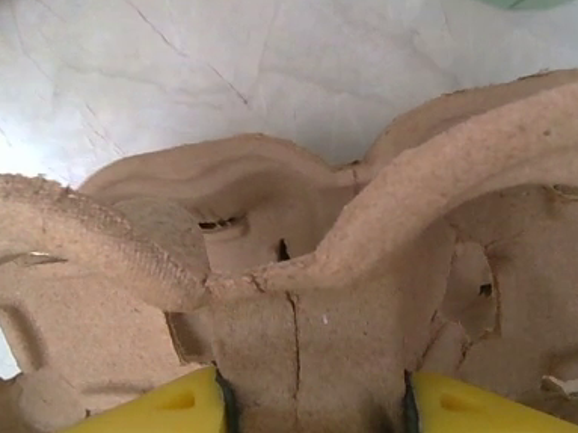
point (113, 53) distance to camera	27.6 cm
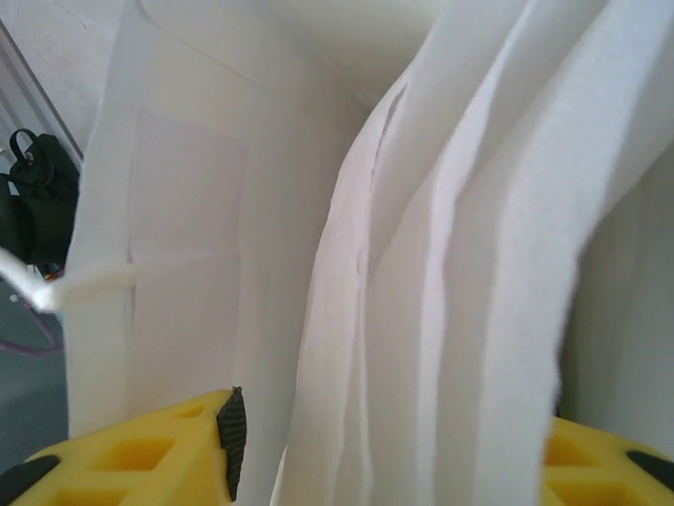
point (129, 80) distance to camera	7.1 cm
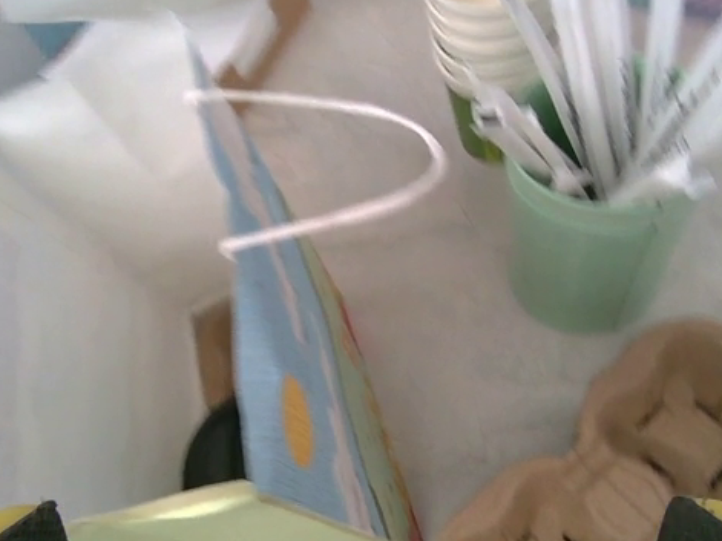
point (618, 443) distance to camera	33.1 cm
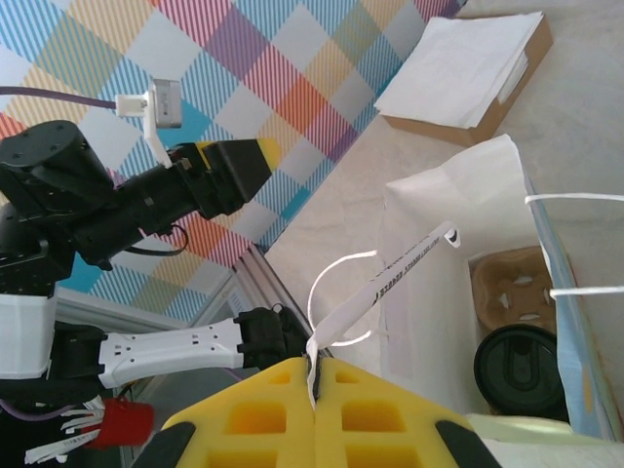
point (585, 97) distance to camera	53.6 cm
